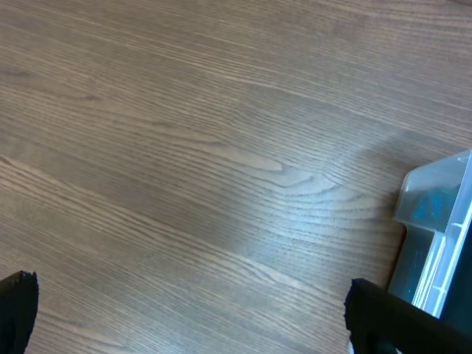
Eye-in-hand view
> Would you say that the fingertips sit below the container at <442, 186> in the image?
Yes.
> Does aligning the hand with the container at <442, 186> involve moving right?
yes
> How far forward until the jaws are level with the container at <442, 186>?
Roughly 182 millimeters ahead of the tips.
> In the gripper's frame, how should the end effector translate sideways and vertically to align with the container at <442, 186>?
You'd move 227 millimeters right and 60 millimeters down.
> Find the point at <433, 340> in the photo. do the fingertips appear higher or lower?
The fingertips are higher in the photo.
